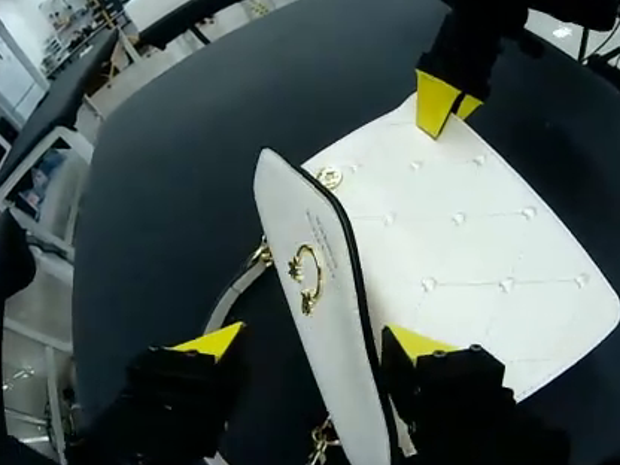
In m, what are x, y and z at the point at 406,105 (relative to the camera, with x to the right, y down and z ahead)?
(0.069, -0.090, 0.205)

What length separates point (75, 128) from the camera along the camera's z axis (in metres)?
1.005

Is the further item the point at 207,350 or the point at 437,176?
the point at 437,176

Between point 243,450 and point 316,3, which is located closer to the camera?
point 243,450

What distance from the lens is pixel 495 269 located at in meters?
0.137

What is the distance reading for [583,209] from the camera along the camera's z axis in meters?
0.178

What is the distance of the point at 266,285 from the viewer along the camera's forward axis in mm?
238

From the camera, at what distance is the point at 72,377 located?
1.183m

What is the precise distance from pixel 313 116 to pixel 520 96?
22.4 centimetres

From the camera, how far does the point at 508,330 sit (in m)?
0.121

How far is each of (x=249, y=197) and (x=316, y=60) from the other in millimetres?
226

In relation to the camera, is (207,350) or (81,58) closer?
(207,350)

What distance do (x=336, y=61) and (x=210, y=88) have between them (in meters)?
0.199

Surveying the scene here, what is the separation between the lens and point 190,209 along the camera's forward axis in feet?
1.014

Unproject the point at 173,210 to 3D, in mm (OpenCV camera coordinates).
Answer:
(-146, -22, 316)

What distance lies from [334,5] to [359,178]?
1.570 feet

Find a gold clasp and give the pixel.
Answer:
(309, 277)

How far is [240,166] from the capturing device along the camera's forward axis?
314 mm
